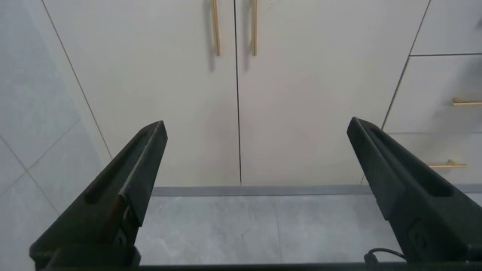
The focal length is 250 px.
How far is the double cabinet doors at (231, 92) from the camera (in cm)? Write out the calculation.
True span ≈ 79.9 cm
Endpoints: (84, 92), (393, 92)
Span in pixels = 393 - 84 = 309 px
Depth = focal length * true span / span in pixels = 250 * 79.9 / 309 = 64.6 cm
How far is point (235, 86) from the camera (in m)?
0.621
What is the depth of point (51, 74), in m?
0.563
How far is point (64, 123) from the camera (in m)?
0.604
